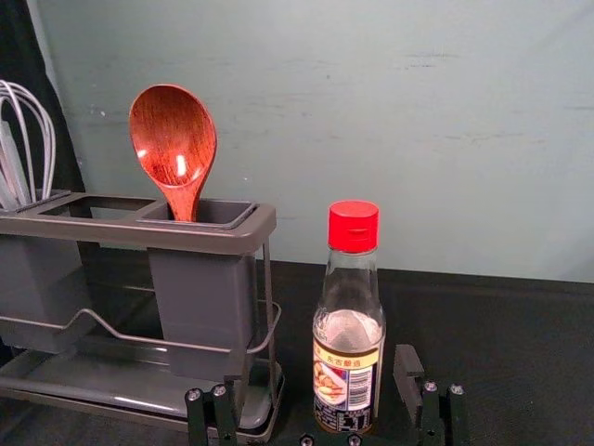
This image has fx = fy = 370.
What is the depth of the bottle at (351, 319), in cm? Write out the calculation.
Real size ≈ 4.4 cm
Endpoints: (314, 319), (384, 319)
Apparent size = 384 - 314 = 70 px
Depth = focal length × real size / apparent size = 370 × 4.4 / 70 = 23.3 cm
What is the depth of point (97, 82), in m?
0.790
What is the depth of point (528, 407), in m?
0.287
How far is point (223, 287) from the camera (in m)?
0.219
